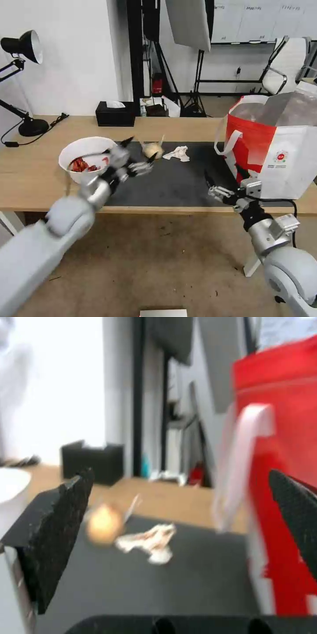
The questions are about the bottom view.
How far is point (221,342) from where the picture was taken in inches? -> 63.4
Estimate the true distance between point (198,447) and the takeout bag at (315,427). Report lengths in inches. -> 111.8
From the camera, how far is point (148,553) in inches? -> 18.0
